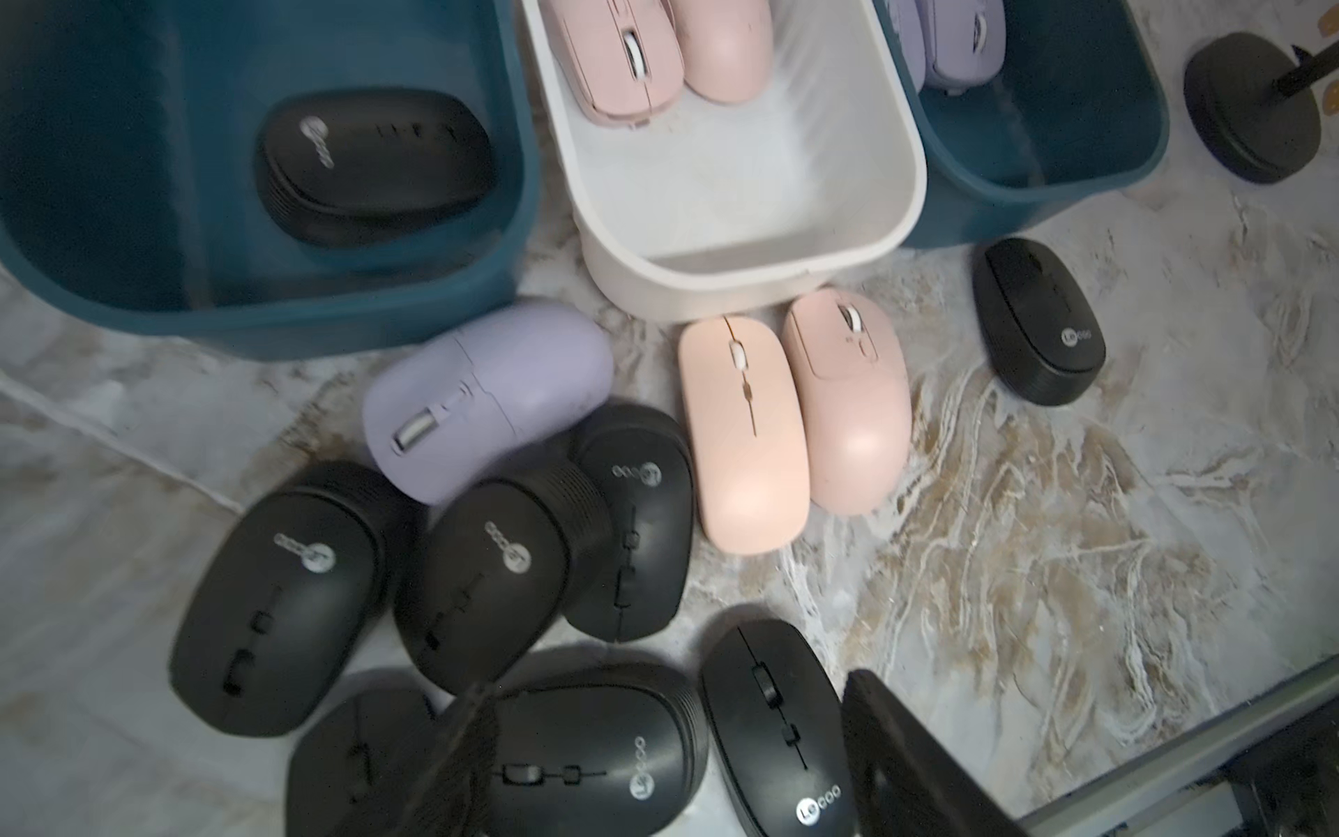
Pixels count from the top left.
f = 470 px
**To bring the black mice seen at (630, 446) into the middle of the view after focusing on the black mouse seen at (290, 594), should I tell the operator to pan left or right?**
right

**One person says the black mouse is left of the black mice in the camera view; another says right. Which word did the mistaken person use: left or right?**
right

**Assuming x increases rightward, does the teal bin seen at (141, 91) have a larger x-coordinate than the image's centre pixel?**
no

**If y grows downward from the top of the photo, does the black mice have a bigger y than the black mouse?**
no

